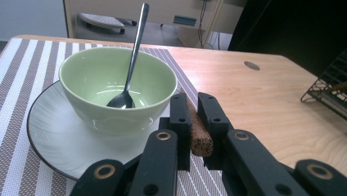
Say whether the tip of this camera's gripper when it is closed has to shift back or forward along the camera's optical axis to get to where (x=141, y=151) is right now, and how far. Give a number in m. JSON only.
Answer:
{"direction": "forward", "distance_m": 0.085}

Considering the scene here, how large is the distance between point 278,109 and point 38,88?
0.415m

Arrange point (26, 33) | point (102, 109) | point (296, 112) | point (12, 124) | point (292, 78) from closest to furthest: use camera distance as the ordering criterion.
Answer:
point (102, 109), point (12, 124), point (296, 112), point (292, 78), point (26, 33)

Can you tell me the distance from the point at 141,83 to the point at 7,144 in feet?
0.514

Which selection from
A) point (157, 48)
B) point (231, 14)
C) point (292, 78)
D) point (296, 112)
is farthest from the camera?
point (231, 14)

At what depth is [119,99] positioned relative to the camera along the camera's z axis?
0.687 feet

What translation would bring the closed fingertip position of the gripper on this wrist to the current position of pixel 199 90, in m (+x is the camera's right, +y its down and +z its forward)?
(0.039, -0.022, 0.226)

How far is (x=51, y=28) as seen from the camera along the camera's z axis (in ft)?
3.968

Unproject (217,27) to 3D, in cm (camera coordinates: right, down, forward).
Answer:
(41.6, -67.8, 169.7)

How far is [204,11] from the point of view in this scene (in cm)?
152.8

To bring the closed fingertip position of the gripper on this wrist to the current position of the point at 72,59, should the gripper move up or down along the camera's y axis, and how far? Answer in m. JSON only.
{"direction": "up", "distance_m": 0.049}

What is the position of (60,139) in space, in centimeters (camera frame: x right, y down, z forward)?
(-11.6, 4.3, 18.1)

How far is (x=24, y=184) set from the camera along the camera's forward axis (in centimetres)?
15.2

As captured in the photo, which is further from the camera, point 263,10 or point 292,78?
point 263,10

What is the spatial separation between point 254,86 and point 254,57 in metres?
0.206

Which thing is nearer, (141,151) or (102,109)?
(102,109)

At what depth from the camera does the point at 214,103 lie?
0.315 feet

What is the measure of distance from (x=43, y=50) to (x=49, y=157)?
24.6cm

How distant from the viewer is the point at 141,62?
0.795 feet

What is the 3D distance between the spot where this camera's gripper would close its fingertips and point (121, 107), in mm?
108

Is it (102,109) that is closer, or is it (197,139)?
(197,139)

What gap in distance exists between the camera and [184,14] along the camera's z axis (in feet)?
4.926

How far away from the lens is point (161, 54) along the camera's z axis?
1.353 feet

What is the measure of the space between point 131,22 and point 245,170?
2.402 m

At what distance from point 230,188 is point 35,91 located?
0.270 m

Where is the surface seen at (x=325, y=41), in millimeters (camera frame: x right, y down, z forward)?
(987, -370, 1149)

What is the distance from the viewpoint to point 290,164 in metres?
0.250
